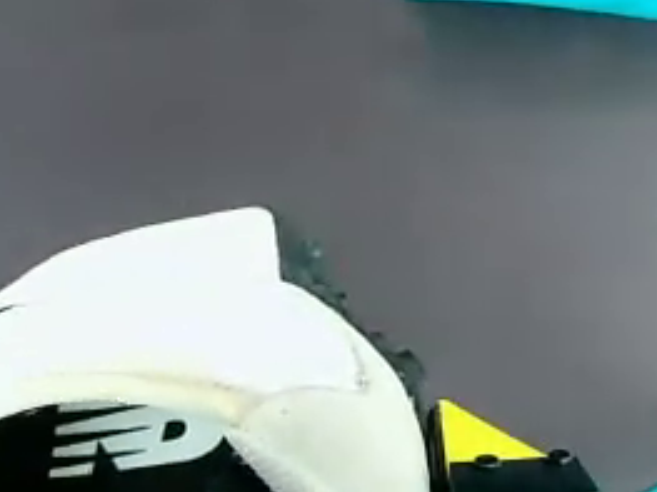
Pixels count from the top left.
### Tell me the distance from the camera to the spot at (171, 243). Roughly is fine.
approximately 128 mm

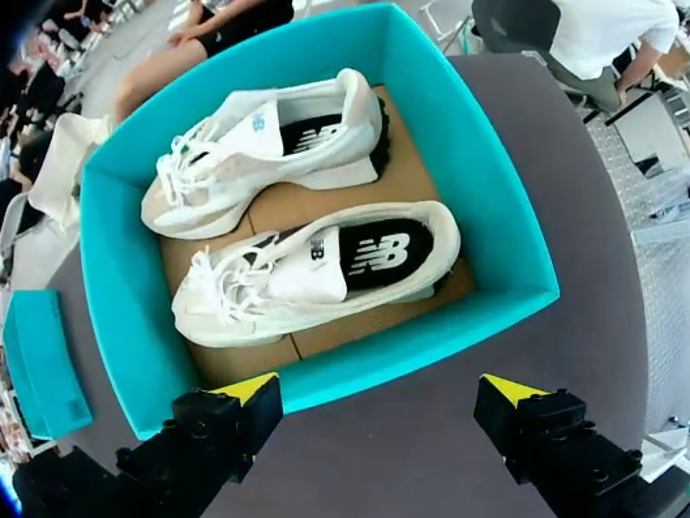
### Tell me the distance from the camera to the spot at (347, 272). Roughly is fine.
approximately 248 mm

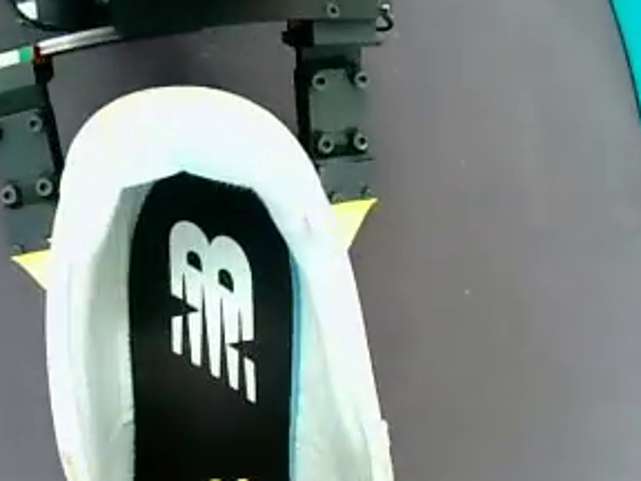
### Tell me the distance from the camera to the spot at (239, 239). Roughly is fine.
approximately 147 mm

